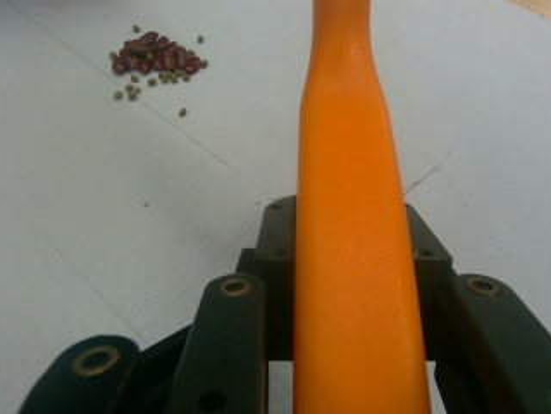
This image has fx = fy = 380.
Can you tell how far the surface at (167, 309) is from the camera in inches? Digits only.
7.0
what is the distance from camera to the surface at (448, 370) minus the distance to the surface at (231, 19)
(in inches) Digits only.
-8.7
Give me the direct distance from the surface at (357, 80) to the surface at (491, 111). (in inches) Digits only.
7.9
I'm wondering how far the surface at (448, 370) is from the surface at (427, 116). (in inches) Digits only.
8.2
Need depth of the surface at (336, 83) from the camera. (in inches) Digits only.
3.9
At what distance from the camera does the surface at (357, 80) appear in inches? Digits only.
3.9
